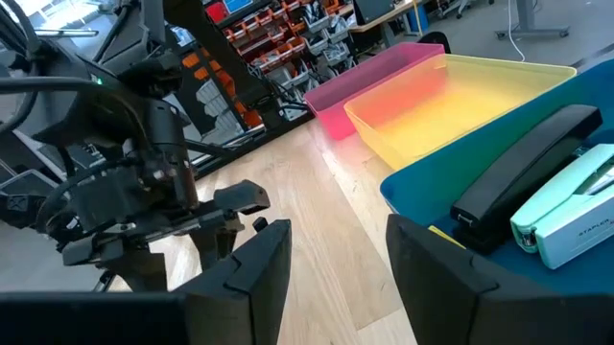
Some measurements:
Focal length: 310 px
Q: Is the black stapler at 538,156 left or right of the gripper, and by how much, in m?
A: right: 0.175 metres
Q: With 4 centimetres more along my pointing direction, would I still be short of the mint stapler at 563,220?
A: yes
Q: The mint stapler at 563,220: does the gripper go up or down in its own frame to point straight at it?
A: down
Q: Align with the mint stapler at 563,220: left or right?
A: right
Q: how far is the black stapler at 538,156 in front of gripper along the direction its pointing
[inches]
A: approx. 5.6 inches
